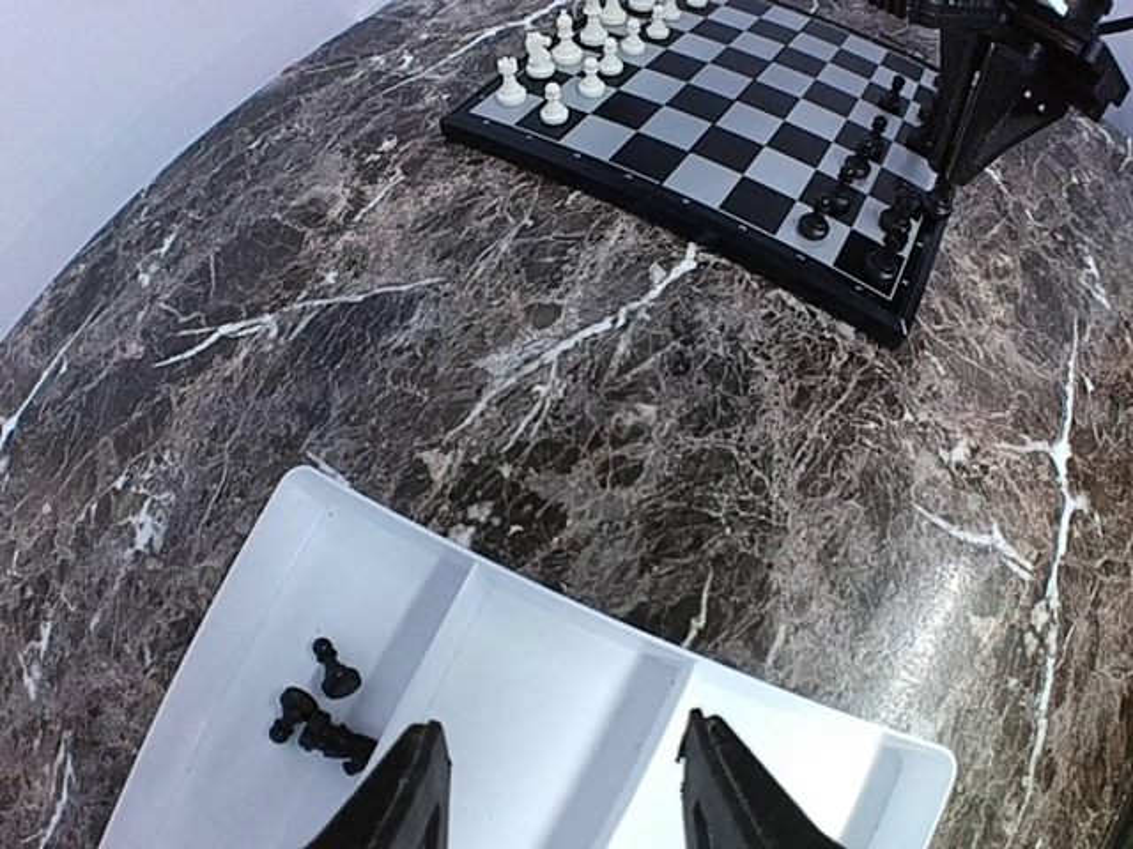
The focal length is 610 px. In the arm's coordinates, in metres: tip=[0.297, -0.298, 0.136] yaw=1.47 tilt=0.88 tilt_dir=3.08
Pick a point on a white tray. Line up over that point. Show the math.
White tray: at (563, 706)
Going straight down, the gripper lands at: (581, 726)
Gap right in the image ≈ -0.006 m
Gap up in the image ≈ 0.007 m
Image right, in the arm's axes = (cos(yaw), sin(yaw)) = (cos(1.47), sin(1.47)) = (0.101, 0.995)
Image up, in the arm's axes = (-sin(yaw), cos(yaw)) = (-0.995, 0.101)
Move = gap right * image right + gap up * image up = -0.006 * (0.101, 0.995) + 0.007 * (-0.995, 0.101) = (-0.008, -0.005) m
New position = tip + move = (0.297, -0.298) + (-0.008, -0.005) = (0.289, -0.303) m
Length of the move = sqrt((-0.008)^2 + (-0.005)^2) = 0.009 m
Lined up before moving (within 0.02 m)? 0.009 < 0.02, so yes
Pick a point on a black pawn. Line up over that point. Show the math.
Black pawn: at (340, 681)
Going straight down, the gripper lands at: (581, 726)
Gap right in the image ≈ -0.088 m
Gap up in the image ≈ 0.014 m
Image right, in the arm's axes = (cos(yaw), sin(yaw)) = (cos(1.47), sin(1.47)) = (0.101, 0.995)
Image up, in the arm's axes = (-sin(yaw), cos(yaw)) = (-0.995, 0.101)
Move = gap right * image right + gap up * image up = -0.088 * (0.101, 0.995) + 0.014 * (-0.995, 0.101) = (-0.023, -0.086) m
New position = tip + move = (0.297, -0.298) + (-0.023, -0.086) = (0.274, -0.384) m
Length of the move = sqrt((-0.023)^2 + (-0.086)^2) = 0.089 m
Lined up before moving (within 0.02 m)? 0.089 >= 0.02, so no
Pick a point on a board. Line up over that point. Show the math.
Board: at (730, 124)
Going straight down, the gripper lands at: (581, 726)
Gap right in the image ≈ 0.096 m
Gap up in the image ≈ 0.298 m
Image right, in the arm's axes = (cos(yaw), sin(yaw)) = (cos(1.47), sin(1.47)) = (0.101, 0.995)
Image up, in the arm's axes = (-sin(yaw), cos(yaw)) = (-0.995, 0.101)
Move = gap right * image right + gap up * image up = 0.096 * (0.101, 0.995) + 0.298 * (-0.995, 0.101) = (-0.287, 0.126) m
New position = tip + move = (0.297, -0.298) + (-0.287, 0.126) = (0.010, -0.172) m
Length of the move = sqrt((-0.287)^2 + 0.126^2) = 0.313 m
Lined up before moving (within 0.02 m)? 0.313 >= 0.02, so no
